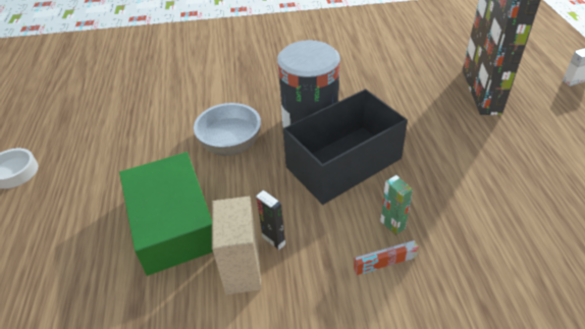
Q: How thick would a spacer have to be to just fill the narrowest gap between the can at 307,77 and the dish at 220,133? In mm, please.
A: 29
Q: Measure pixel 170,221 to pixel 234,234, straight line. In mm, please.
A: 90
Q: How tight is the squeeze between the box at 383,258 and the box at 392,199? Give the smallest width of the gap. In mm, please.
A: 23
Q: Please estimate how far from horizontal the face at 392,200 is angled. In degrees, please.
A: 90
